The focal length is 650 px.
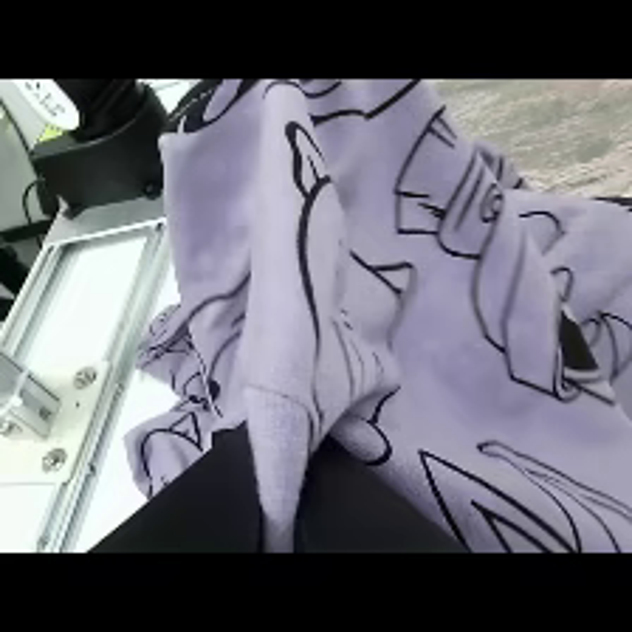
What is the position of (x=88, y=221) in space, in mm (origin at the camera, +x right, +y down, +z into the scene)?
(-203, -141, 706)

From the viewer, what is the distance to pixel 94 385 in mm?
535

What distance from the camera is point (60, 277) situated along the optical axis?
67.3 centimetres

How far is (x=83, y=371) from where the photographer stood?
0.553 meters

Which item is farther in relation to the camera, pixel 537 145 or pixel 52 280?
pixel 52 280

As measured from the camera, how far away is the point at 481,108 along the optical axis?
1.782ft

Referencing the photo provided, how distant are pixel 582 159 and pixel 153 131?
0.398m

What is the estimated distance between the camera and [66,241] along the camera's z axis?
27.67 inches

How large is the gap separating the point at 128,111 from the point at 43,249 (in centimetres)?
18.5

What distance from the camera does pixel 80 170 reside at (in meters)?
0.677

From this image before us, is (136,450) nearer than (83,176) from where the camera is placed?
Yes

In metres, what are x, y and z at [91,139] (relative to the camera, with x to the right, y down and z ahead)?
(-0.183, -0.212, 0.649)

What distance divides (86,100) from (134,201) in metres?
0.112

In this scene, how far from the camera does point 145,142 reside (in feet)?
2.128

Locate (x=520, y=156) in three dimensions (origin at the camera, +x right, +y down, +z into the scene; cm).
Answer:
(18.6, -14.7, 49.0)

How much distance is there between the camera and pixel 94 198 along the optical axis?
70.8 cm

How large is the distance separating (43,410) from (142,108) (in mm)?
315

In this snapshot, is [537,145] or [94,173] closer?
[537,145]

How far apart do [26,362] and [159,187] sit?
0.732 feet

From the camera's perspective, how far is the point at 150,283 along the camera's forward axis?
1.948 ft

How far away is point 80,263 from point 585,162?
47.5 cm
